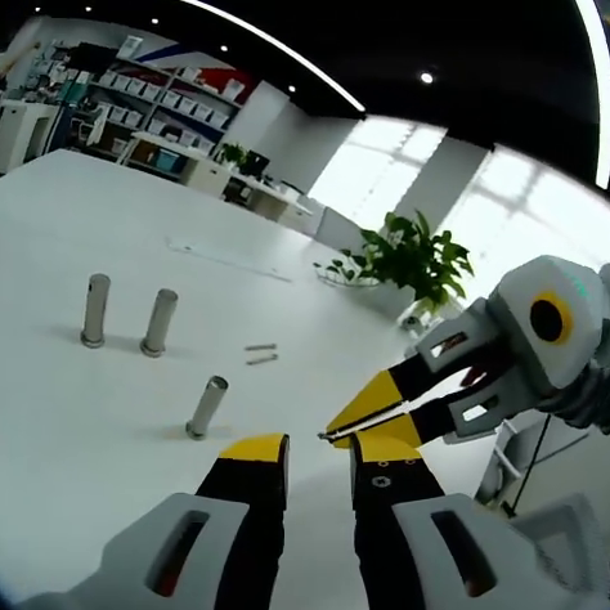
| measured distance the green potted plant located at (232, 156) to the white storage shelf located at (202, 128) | 200 cm |
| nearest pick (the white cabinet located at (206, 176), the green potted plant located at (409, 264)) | the green potted plant |
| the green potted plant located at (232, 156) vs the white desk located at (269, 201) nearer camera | the green potted plant |
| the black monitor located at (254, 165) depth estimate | 329 cm |
